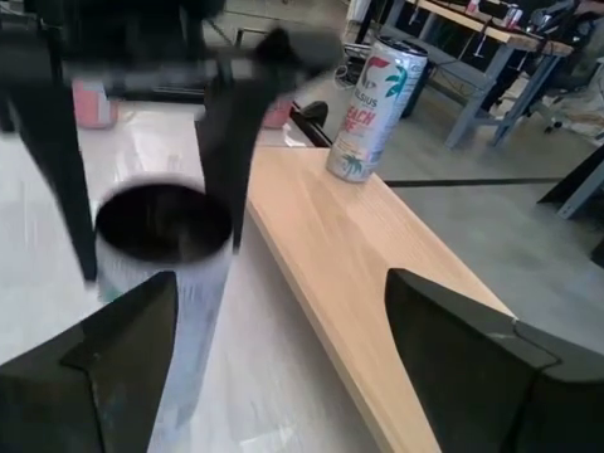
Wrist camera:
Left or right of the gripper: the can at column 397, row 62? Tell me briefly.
The answer is right.
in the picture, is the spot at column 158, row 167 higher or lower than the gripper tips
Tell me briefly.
The spot at column 158, row 167 is higher in the picture.
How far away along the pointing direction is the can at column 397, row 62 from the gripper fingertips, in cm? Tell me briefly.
Around 33.8 cm to go.
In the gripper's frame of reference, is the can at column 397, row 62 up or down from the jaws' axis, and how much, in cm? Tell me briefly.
6.6 cm up in the tool frame.
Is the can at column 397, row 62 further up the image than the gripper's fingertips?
Yes.
